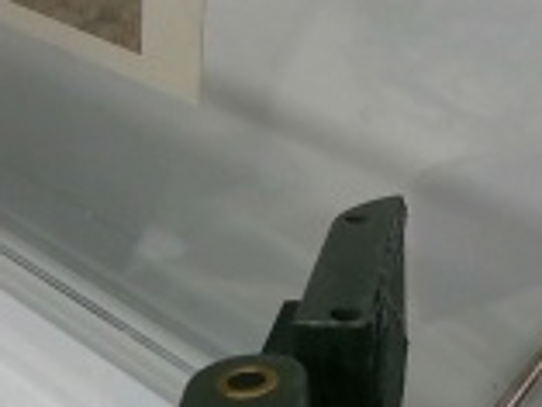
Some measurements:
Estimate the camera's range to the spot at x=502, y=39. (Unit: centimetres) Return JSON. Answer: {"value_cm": 21.5}
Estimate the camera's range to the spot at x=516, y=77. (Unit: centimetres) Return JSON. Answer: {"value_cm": 20.6}
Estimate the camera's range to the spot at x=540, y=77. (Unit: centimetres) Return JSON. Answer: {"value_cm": 20.4}
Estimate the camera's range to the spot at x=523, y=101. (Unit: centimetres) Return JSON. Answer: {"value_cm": 20.1}
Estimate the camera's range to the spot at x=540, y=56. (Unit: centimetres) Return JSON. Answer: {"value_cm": 20.8}
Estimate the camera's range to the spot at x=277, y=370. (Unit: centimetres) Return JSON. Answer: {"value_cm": 7.3}
